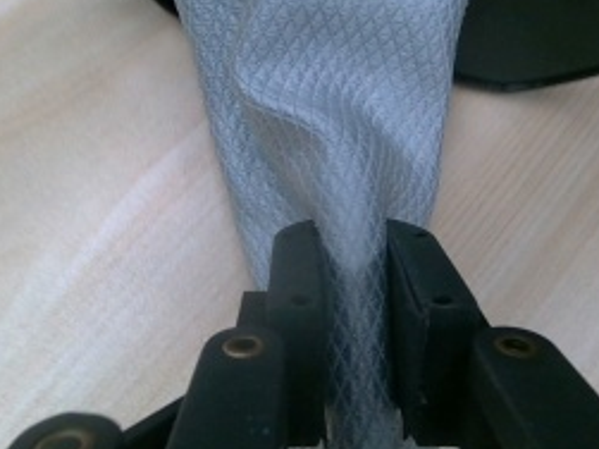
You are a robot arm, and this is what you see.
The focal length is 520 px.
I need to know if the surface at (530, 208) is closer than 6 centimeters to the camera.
No
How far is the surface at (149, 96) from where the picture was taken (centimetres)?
14.2 centimeters
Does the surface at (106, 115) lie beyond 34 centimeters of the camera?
No
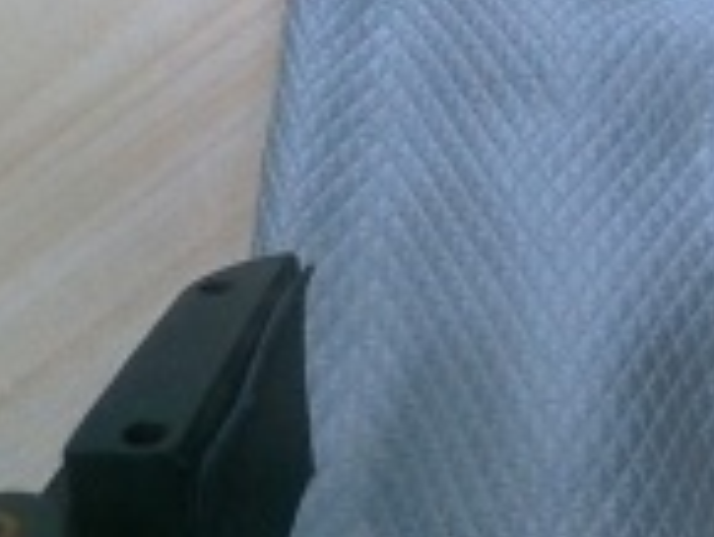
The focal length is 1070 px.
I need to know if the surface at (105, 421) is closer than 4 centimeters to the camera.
No
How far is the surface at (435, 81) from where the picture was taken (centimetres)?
14.7 centimeters
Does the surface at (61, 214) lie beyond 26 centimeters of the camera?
No
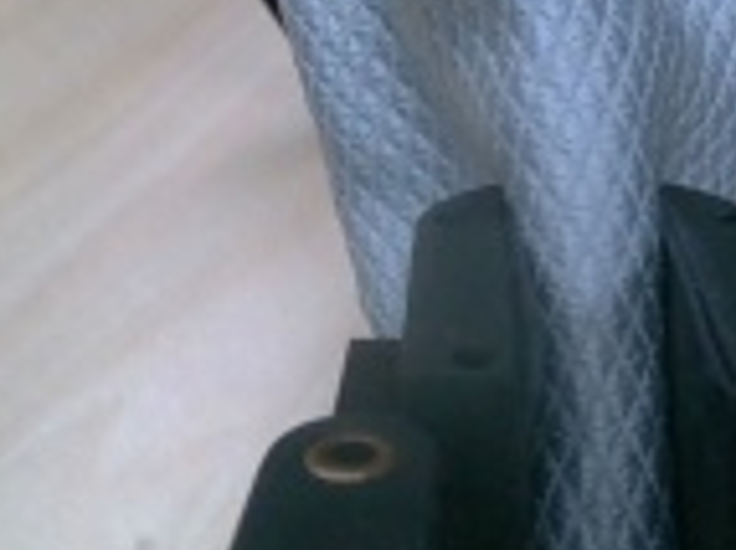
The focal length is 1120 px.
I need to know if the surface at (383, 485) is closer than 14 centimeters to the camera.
Yes
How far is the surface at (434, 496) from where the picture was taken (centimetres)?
6.7 centimeters
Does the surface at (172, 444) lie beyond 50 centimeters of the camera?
No
